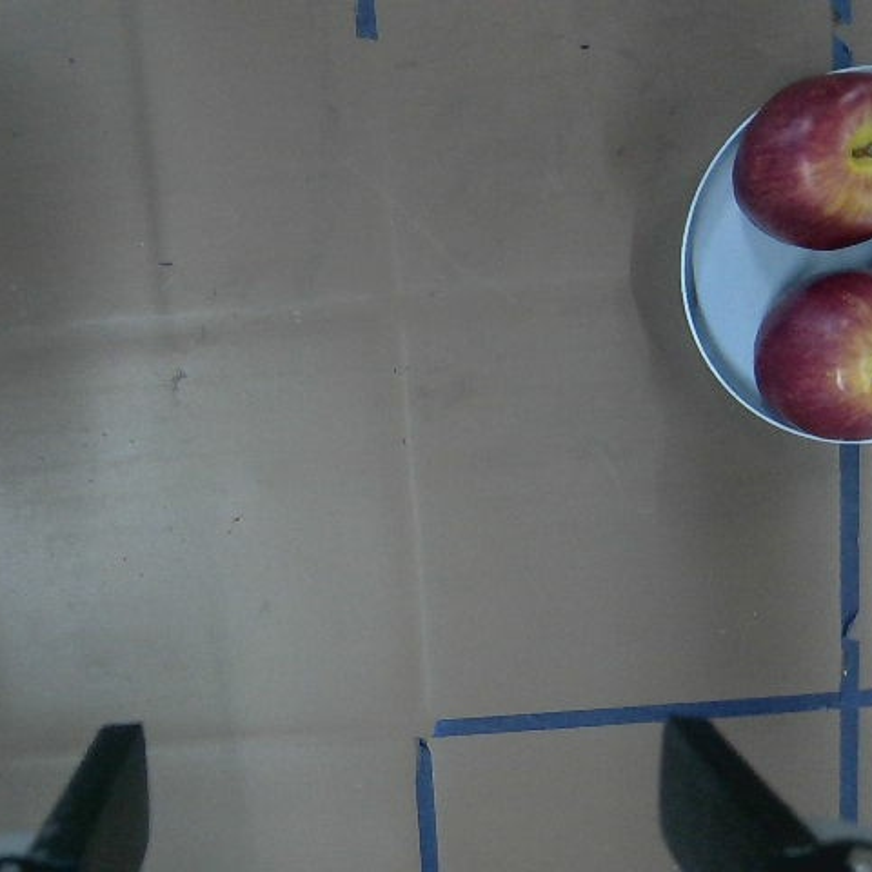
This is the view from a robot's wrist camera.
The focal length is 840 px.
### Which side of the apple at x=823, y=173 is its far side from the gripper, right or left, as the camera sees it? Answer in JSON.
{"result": "right"}

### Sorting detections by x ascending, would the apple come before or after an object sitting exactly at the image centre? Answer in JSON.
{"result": "after"}

